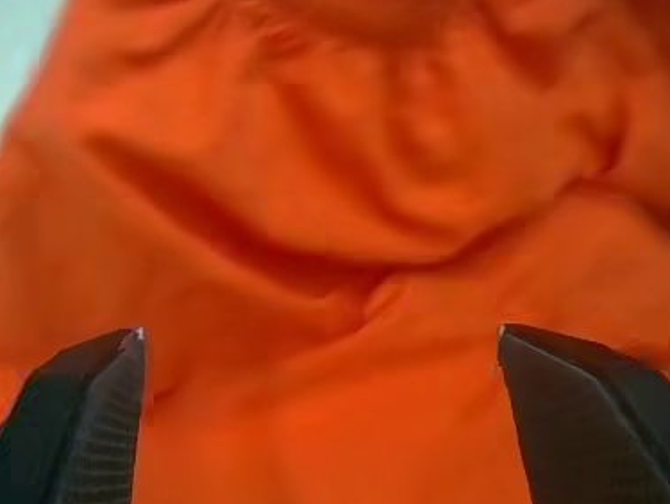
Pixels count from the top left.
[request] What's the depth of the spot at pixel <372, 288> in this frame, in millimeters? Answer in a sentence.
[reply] The spot at pixel <372, 288> sits 279 millimeters from the camera.
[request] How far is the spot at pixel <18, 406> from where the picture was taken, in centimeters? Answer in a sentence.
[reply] From the viewpoint of this photo, the spot at pixel <18, 406> is 7.2 centimeters away.
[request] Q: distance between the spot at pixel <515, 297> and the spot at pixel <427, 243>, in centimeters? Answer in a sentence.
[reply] The direct distance between the spot at pixel <515, 297> and the spot at pixel <427, 243> works out to 4.1 centimeters.
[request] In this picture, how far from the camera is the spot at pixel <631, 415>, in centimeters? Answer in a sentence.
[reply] Measured from the camera, the spot at pixel <631, 415> is 7.4 centimeters away.
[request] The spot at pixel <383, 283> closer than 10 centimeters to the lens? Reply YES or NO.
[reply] NO.
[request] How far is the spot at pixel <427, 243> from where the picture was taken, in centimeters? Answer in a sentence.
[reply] The spot at pixel <427, 243> lies at roughly 27.9 centimeters from the camera.
